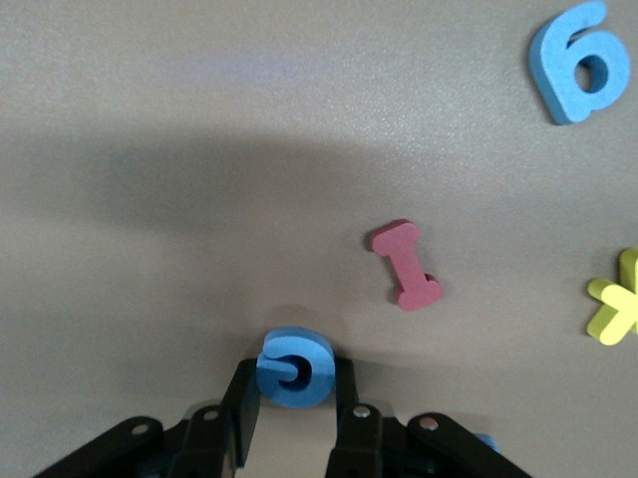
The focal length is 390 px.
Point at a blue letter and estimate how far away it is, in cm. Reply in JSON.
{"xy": [299, 350], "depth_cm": 14.1}
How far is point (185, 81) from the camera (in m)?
0.127
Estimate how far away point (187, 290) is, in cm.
14.4
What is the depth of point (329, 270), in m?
0.142
